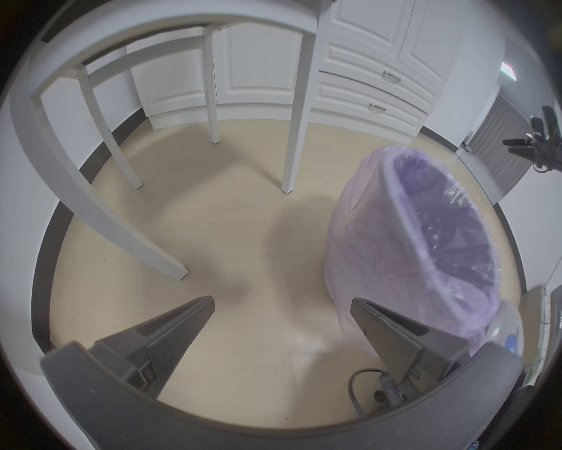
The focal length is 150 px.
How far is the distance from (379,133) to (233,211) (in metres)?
0.954

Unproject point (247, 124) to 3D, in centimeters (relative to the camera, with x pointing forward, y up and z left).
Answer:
(61.9, 47.0, 15.7)

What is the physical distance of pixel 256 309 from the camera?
26.2cm

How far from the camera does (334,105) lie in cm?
60.2

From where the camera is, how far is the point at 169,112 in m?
0.530

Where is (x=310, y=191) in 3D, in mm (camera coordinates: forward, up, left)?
(429, 100, -86)

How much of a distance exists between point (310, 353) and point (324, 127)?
2.907 feet

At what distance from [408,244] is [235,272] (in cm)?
28.8

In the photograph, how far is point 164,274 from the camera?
10.66 inches

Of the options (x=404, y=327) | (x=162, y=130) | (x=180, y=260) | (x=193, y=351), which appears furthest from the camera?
(x=162, y=130)

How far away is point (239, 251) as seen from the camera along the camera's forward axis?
31.7 centimetres

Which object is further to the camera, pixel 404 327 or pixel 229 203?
pixel 229 203

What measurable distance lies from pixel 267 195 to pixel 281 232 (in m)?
0.115

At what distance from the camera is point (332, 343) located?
0.237 meters

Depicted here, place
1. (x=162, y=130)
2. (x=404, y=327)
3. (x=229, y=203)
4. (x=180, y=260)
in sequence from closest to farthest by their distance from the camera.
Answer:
(x=404, y=327), (x=180, y=260), (x=229, y=203), (x=162, y=130)

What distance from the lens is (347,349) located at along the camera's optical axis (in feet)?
0.757

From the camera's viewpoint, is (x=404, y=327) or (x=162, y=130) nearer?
(x=404, y=327)

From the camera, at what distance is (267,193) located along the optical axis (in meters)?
0.407

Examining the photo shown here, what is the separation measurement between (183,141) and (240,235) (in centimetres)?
53.2

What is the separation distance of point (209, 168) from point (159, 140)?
1.314ft

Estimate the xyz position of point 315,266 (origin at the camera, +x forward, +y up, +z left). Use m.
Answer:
(0.316, -0.088, -0.074)

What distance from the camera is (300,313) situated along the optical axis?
10.42 inches
